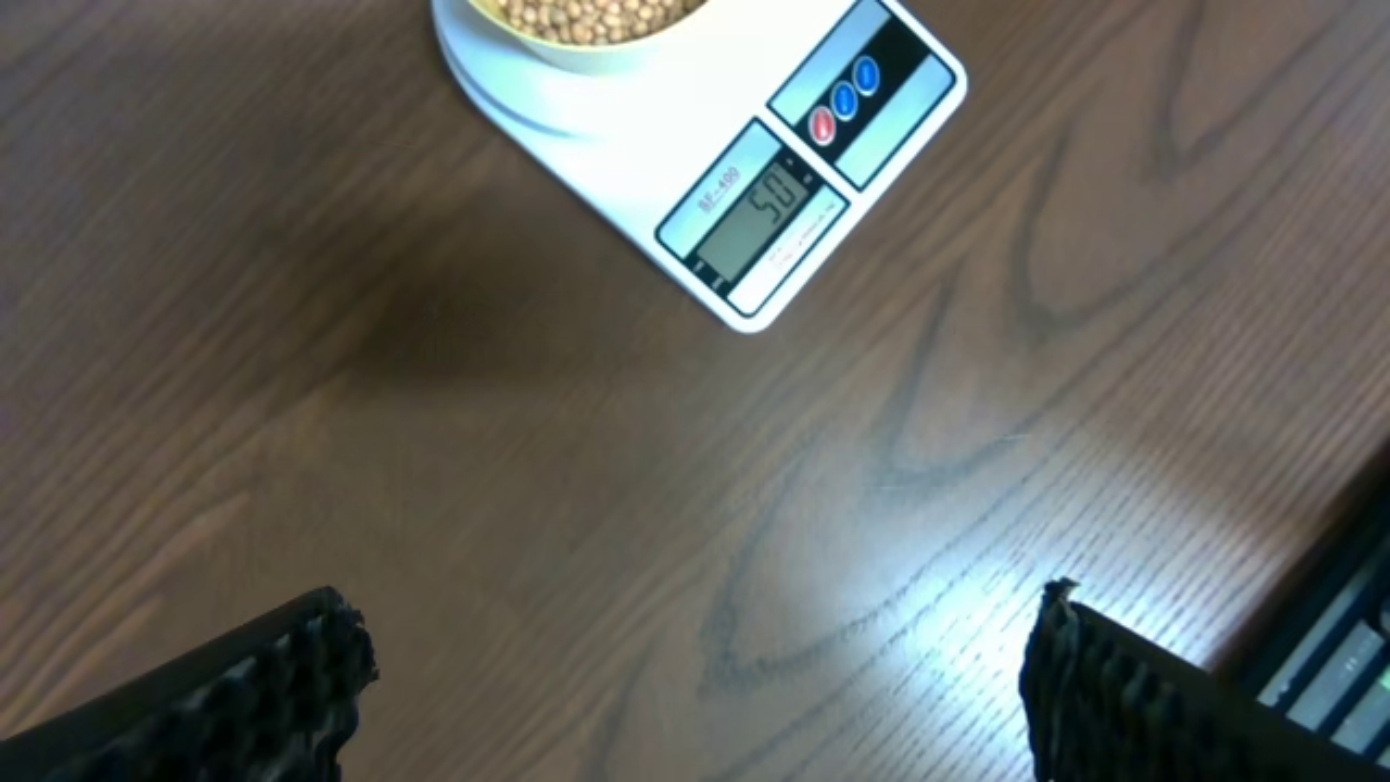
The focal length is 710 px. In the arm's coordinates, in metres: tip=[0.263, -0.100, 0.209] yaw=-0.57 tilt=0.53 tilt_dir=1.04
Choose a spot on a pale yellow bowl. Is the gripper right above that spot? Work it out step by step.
Pale yellow bowl: at (611, 57)
Spot straight below the gripper: (708, 505)
Offset right in the image ≈ -0.035 m
Offset up in the image ≈ 0.164 m
Image right, in the arm's axes = (cos(yaw), sin(yaw)) = (cos(-0.57), sin(-0.57)) = (0.842, -0.540)
Image up, in the arm's axes = (-sin(yaw), cos(yaw)) = (0.540, 0.842)
Move = offset right · image right + offset up · image up = -0.035 · (0.842, -0.540) + 0.164 · (0.540, 0.842) = (0.059, 0.157) m
New position = tip + move = (0.263, -0.100) + (0.059, 0.157) = (0.322, 0.057) m
Length of the move = √(0.059² + 0.157²) = 0.168 m
Lined up (within 0.02 m)? 0.168 ≥ 0.02, so no
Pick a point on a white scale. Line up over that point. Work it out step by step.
White scale: at (735, 148)
Spot straight below the gripper: (708, 505)
Offset right in the image ≈ 0.010 m
Offset up in the image ≈ 0.151 m
Image right, in the arm's axes = (cos(yaw), sin(yaw)) = (cos(-0.57), sin(-0.57)) = (0.842, -0.540)
Image up, in the arm's axes = (-sin(yaw), cos(yaw)) = (0.540, 0.842)
Move = offset right · image right + offset up · image up = 0.010 · (0.842, -0.540) + 0.151 · (0.540, 0.842) = (0.090, 0.122) m
New position = tip + move = (0.263, -0.100) + (0.090, 0.122) = (0.353, 0.022) m
Length of the move = √(0.090² + 0.122²) = 0.152 m
Lined up already (within 0.02 m)? 0.152 ≥ 0.02, so no
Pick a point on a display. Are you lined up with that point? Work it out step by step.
Display: at (774, 196)
Spot straight below the gripper: (708, 505)
Offset right in the image ≈ 0.027 m
Offset up in the image ≈ 0.132 m
Image right, in the arm's axes = (cos(yaw), sin(yaw)) = (cos(-0.57), sin(-0.57)) = (0.842, -0.540)
Image up, in the arm's axes = (-sin(yaw), cos(yaw)) = (0.540, 0.842)
Move = offset right · image right + offset up · image up = 0.027 · (0.842, -0.540) + 0.132 · (0.540, 0.842) = (0.094, 0.097) m
New position = tip + move = (0.263, -0.100) + (0.094, 0.097) = (0.357, -0.003) m
Length of the move = √(0.094² + 0.097²) = 0.135 m
Lined up (within 0.02 m)? 0.135 ≥ 0.02, so no
